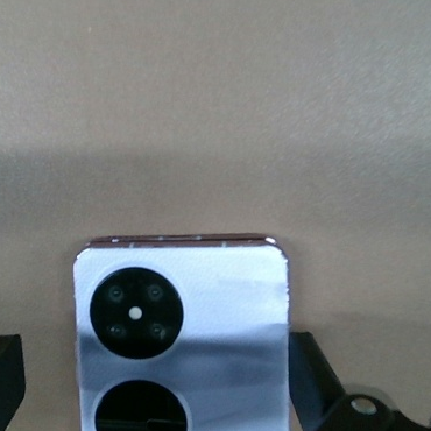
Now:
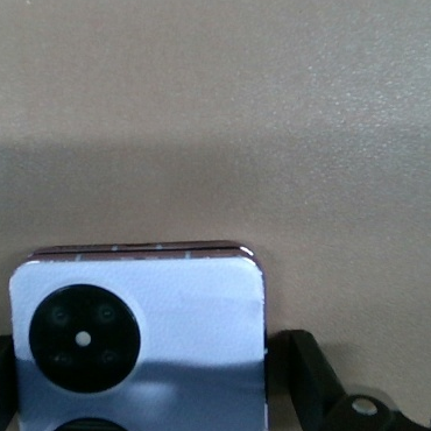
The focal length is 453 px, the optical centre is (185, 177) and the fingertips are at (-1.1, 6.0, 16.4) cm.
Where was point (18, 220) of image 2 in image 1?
[76, 214]
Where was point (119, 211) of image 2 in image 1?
[163, 207]
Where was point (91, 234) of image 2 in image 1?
[139, 227]
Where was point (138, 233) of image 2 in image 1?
[179, 226]
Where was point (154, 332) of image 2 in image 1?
[195, 308]
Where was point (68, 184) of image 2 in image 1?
[120, 184]
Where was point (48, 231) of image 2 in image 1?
[102, 223]
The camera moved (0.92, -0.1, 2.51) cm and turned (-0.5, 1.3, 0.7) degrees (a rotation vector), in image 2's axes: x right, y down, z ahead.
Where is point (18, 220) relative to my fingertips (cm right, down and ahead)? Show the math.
Same point in image 1: (76, 214)
Lens distortion: small
Corrected for the turn = (76, 214) rotated by (0.5, -1.3, -0.7) degrees = (66, 212)
Disparity in x = 66 - 18 = 48 px
Pixels from centre = 66 - 185 = -119 px
Depth = (focal length × move right - pixels from centre × move ahead) / disparity = (453 × 0.92 - (-119) × 2.51) / 48 = (416.76 - (-298.69)) / 48 = 715.45 / 48 = 14.9 cm
Right of the camera = (x - centre x) × depth / focal length = (18 - 185) × 14.9 / 453 = -5.5 cm
Down from the camera = (y - centre y) × depth / focal length = (220 - 177) × 14.9 / 453 = 1.4 cm
Offset = (right, down, depth) - fingertips = (-5.5, 1.4, 14.9) - (-1.1, 6.0, 16.4) = (-4.4, -4.6, -1.5) cm
Between the fingers? no
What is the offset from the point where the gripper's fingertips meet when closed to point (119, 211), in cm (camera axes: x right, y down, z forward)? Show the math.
Same point in image 1: (163, 207)
Lens distortion: small
Corrected for the turn = (163, 207) rotated by (0.5, -1.3, -0.7) degrees = (153, 203)
Disparity in x = 153 - 119 = 34 px
Pixels from centre = 153 - 185 = -32 px
Depth = (focal length × move right - pixels from centre × move ahead) / disparity = (453 × 0.92 - (-32) × 2.51) / 34 = (416.76 - (-80.32)) / 34 = 497.08 / 34 = 14.6 cm
Right of the camera = (x - centre x) × depth / focal length = (119 - 185) × 14.6 / 453 = -2.1 cm
Down from the camera = (y - centre y) × depth / focal length = (211 - 177) × 14.6 / 453 = 1.1 cm
Offset = (right, down, depth) - fingertips = (-2.1, 1.1, 14.6) - (-1.1, 6.0, 16.4) = (-1.0, -4.9, -1.8) cm
Between the fingers? no
